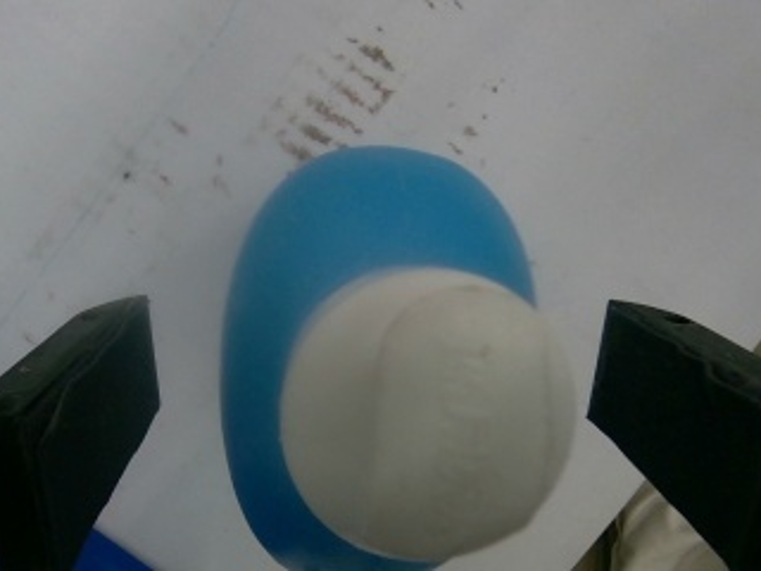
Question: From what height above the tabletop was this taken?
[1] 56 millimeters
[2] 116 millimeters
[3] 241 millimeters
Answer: 3

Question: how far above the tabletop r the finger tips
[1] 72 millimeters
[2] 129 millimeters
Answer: 2

